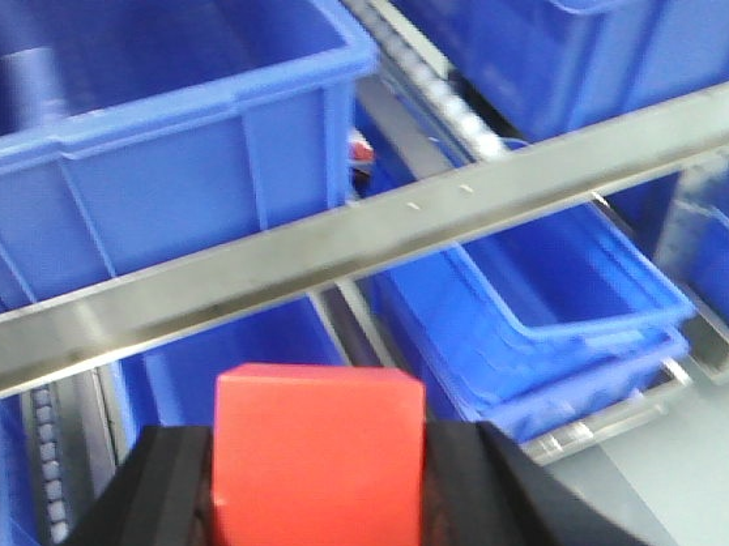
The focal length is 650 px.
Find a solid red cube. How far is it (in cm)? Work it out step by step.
Position in the image: (318, 460)
Opposite edges: (214, 473), (420, 480)
Size in pixels = sqrt((420 - 214)**2 + (480 - 473)**2) = 206 px
Physical size ~ 3.3 cm
Distance from the camera = focal length * physical size / size in pixels = 650 * 3.3 / 206 = 10.4 cm
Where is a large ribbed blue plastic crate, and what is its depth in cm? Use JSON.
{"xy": [88, 143], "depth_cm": 45.6}
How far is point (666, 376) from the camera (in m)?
1.205
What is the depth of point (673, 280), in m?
1.228
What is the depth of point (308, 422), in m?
0.105
